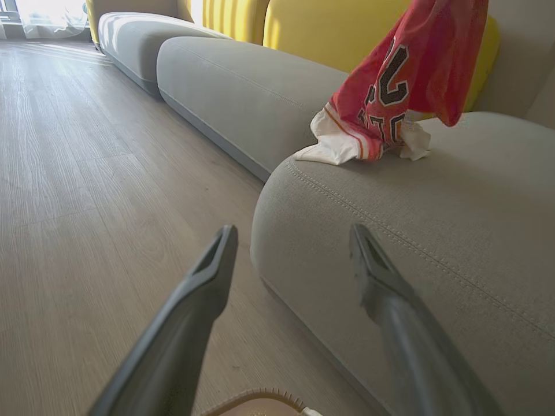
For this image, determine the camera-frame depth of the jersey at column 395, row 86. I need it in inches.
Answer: 14.3 inches
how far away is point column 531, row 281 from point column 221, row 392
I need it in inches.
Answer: 19.0 inches
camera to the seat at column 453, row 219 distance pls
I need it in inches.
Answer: 13.5 inches
